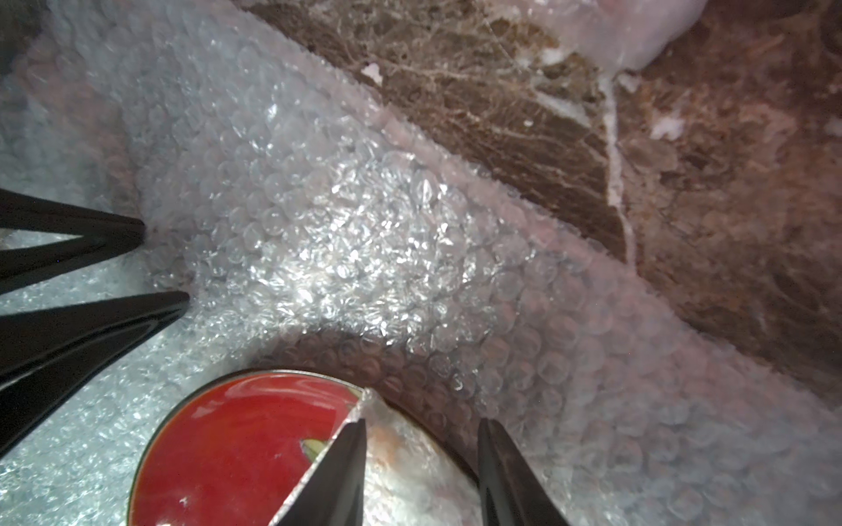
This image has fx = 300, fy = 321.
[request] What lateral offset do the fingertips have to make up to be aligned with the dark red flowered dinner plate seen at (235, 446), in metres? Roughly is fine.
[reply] 0.07 metres to the left
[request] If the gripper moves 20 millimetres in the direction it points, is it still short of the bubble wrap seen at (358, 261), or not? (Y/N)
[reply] Y
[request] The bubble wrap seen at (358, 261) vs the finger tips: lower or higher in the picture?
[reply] higher
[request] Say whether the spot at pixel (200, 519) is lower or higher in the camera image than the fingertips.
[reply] lower
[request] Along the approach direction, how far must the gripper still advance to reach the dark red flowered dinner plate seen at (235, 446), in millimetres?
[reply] around 8 millimetres
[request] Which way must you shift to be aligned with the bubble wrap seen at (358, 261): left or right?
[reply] left
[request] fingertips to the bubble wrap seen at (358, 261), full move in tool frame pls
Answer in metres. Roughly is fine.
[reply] 0.02 metres to the left; 0.04 metres up; 0.04 metres forward
